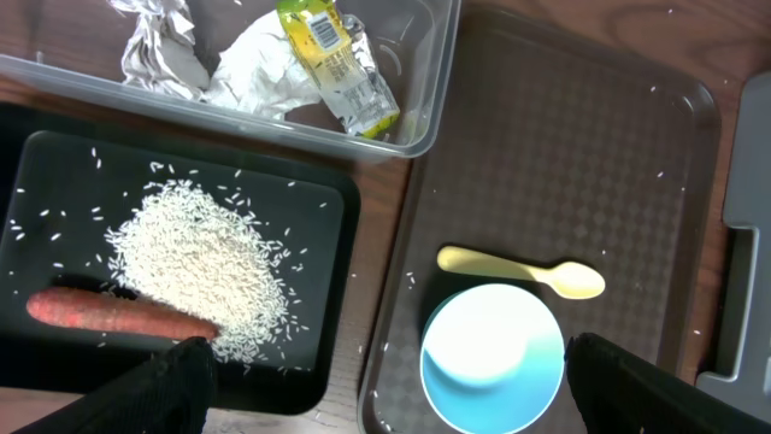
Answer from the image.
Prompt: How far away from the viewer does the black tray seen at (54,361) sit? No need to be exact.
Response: 12 inches

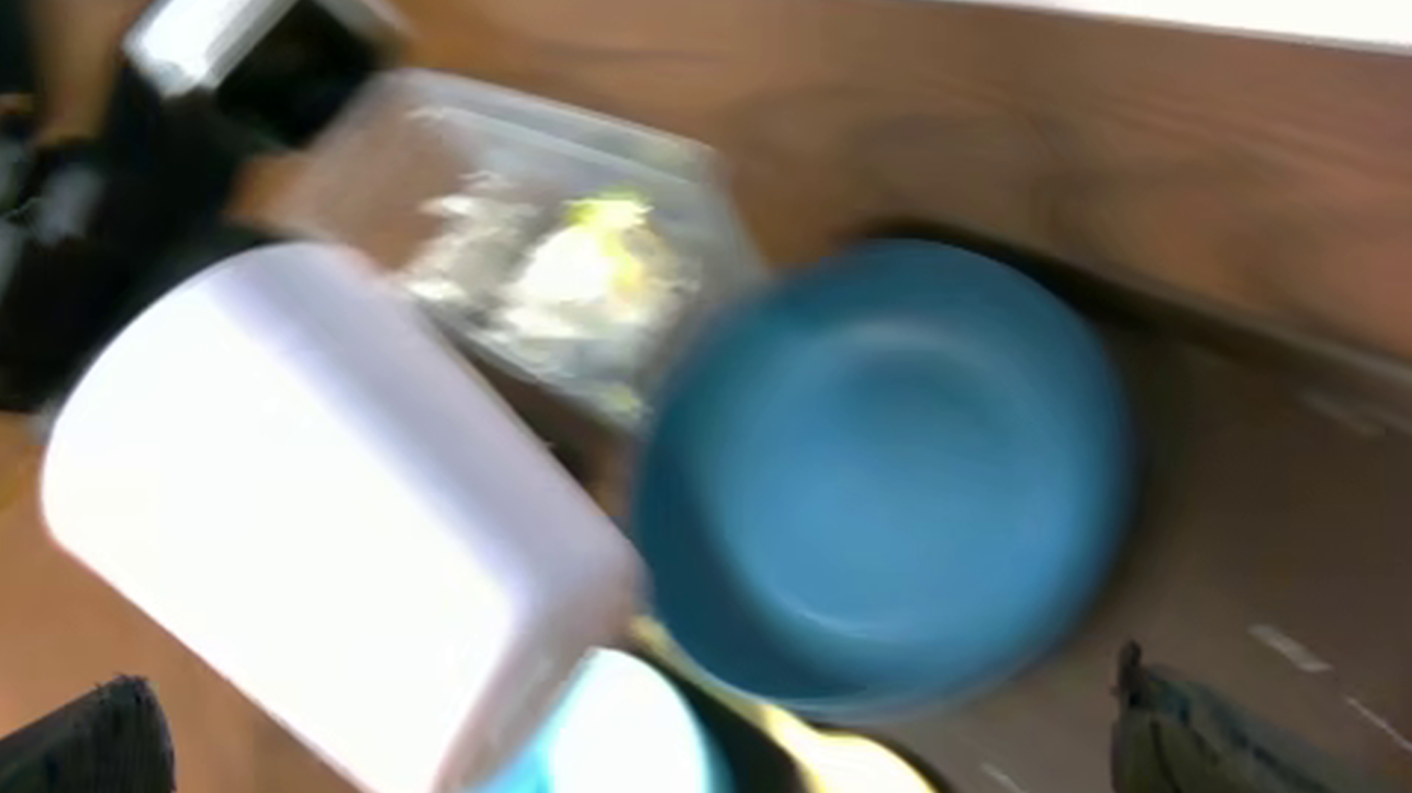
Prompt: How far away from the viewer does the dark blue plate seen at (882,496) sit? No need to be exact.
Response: 16 inches

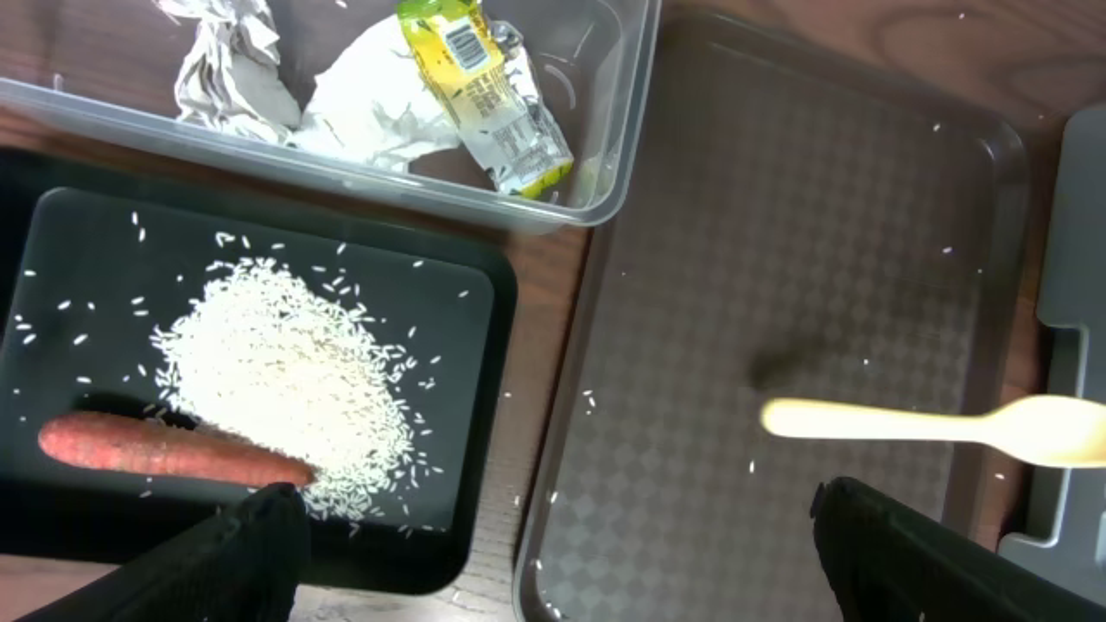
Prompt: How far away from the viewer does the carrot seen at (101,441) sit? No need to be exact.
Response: 11 inches

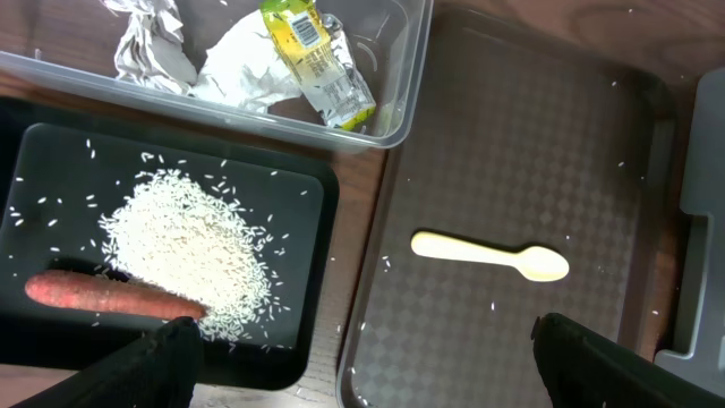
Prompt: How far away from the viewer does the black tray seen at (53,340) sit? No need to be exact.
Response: 12 inches

